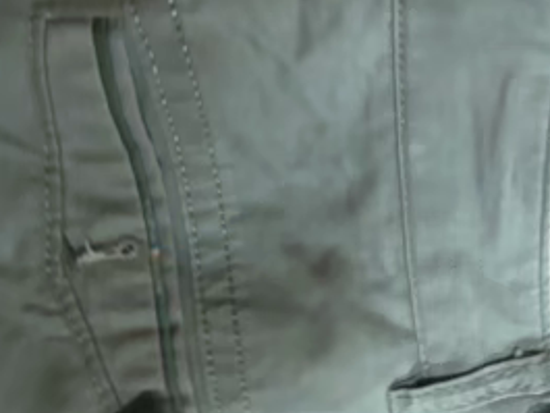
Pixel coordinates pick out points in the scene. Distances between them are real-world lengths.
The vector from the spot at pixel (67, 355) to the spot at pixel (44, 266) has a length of 1 inch.
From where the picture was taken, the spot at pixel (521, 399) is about 8 inches away.
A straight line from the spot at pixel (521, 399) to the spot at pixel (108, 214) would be 5 inches long.
